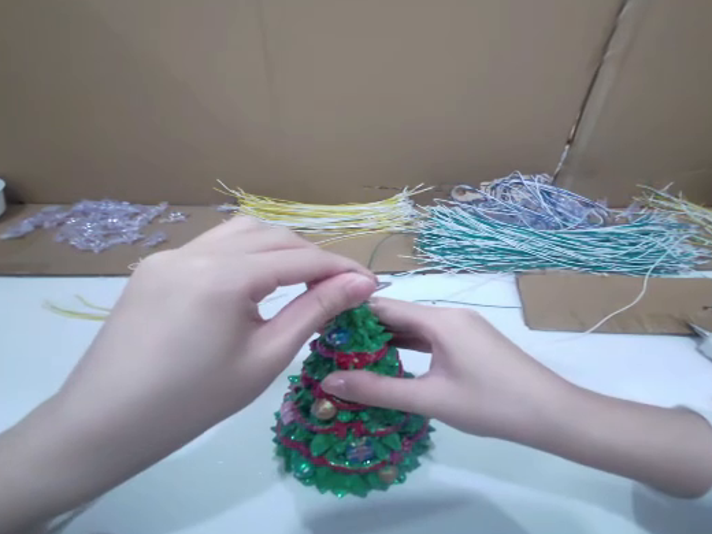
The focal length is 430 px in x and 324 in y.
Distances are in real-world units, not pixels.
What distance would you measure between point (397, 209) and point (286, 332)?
413 millimetres

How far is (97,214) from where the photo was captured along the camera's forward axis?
54.8cm

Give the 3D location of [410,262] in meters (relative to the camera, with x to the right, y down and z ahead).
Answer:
(0.059, -0.007, 0.460)

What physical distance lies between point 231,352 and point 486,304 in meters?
0.318

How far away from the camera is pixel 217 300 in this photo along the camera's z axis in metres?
0.133

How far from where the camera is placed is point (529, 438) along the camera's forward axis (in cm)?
17.4

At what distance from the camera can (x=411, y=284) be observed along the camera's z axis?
0.433 metres

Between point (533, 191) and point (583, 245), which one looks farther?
point (533, 191)

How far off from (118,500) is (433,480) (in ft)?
0.611

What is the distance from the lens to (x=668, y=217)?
1.660 ft

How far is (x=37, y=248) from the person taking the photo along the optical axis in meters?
0.492

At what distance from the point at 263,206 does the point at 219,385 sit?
436 millimetres

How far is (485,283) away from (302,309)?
12.28 inches

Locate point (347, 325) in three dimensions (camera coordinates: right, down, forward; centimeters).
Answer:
(-0.3, 3.4, 19.7)

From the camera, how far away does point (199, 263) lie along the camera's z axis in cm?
13.9

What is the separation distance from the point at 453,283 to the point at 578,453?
274 millimetres

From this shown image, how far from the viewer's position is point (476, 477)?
27.7cm

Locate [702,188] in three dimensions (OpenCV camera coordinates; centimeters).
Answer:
(49.3, -14.8, 55.7)

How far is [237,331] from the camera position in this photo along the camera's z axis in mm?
138
